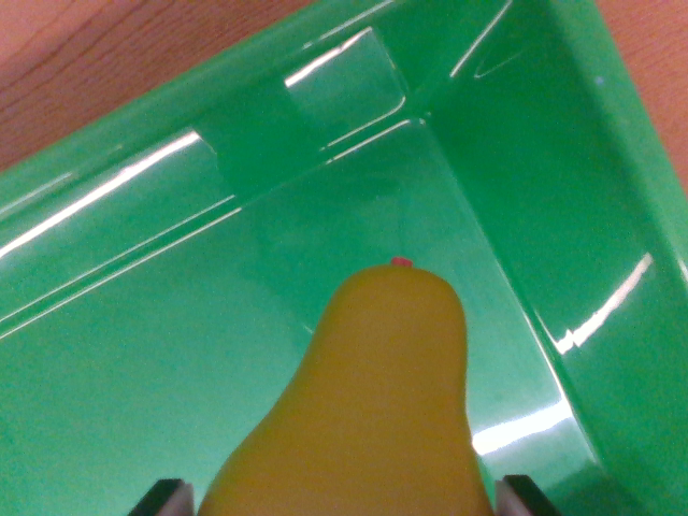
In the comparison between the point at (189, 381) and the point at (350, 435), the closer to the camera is the point at (350, 435).
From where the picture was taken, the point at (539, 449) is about 32.4 cm away.
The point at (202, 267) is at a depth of 30.2 cm.
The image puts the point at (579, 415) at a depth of 32.0 cm.
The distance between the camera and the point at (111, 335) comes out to 30.5 cm.
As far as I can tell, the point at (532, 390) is 31.9 cm from the camera.
